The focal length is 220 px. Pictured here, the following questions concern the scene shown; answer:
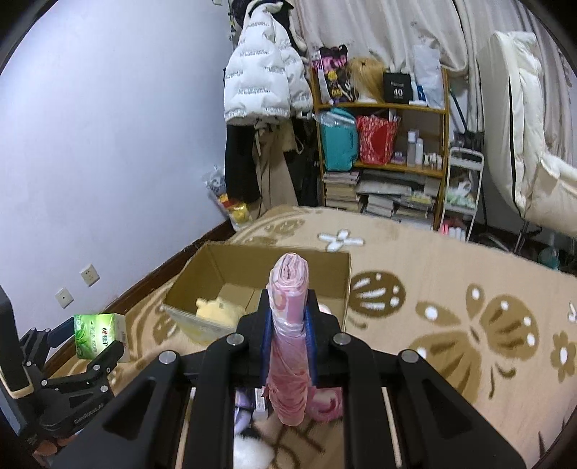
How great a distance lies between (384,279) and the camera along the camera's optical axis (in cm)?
39.7

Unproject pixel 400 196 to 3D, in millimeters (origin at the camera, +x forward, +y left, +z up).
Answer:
(1089, -617, 236)

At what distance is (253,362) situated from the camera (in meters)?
0.065

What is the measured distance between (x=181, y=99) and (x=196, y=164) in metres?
0.420

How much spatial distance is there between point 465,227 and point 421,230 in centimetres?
84.5

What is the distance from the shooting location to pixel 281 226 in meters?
0.649

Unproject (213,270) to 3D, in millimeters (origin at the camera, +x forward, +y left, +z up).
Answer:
(397, 139, -59)

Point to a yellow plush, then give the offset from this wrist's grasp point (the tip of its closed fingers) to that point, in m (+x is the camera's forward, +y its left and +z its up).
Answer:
(216, 308), offset (0.155, 0.099, -0.058)

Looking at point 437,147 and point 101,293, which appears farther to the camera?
point 437,147

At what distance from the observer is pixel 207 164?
125.0cm

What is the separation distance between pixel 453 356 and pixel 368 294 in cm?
19.6

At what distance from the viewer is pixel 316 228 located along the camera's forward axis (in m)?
0.596

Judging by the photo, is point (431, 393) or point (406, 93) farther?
point (406, 93)

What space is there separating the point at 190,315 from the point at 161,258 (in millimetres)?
1097

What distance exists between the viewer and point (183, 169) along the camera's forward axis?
1132 millimetres

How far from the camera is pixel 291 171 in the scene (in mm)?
1252

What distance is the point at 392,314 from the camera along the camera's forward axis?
1.090 ft

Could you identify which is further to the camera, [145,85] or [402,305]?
[145,85]
